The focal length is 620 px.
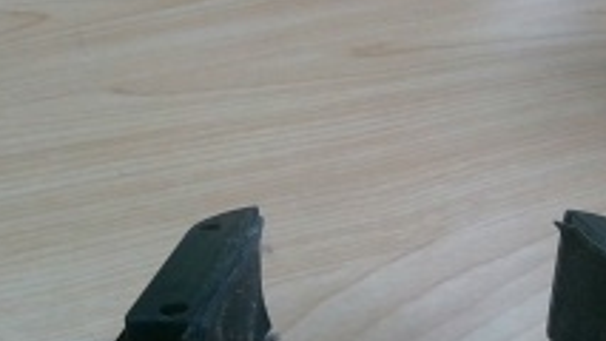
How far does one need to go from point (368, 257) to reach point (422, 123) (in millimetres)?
64

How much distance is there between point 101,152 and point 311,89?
7.7 cm

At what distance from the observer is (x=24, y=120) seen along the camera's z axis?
0.703ft

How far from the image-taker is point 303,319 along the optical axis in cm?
16.6

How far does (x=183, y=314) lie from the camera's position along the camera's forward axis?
73 millimetres

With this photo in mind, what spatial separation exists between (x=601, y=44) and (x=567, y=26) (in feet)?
0.05

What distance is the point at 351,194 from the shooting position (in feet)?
0.65

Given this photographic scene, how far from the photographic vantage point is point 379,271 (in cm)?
17.8

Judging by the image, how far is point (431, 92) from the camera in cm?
23.6

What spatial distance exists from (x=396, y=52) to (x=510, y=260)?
104 mm

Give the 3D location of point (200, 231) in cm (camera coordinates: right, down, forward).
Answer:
(-1.6, 1.0, 9.8)

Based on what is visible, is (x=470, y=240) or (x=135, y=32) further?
(x=135, y=32)

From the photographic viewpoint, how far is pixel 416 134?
21.9 centimetres

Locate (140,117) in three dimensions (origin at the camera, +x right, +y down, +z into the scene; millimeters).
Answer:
(-54, -17, 218)

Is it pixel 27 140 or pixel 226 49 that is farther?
pixel 226 49

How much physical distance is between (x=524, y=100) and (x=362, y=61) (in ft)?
0.21

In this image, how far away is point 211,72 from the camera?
23.6 cm

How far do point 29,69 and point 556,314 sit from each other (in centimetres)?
20.0

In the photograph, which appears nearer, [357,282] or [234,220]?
[234,220]

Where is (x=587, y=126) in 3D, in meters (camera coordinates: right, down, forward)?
(0.107, -0.017, 0.227)

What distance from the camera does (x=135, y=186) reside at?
197 millimetres

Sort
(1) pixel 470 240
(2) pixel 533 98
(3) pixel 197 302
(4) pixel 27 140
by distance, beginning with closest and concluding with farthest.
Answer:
(3) pixel 197 302 → (1) pixel 470 240 → (4) pixel 27 140 → (2) pixel 533 98

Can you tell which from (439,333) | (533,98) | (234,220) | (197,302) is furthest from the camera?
(533,98)
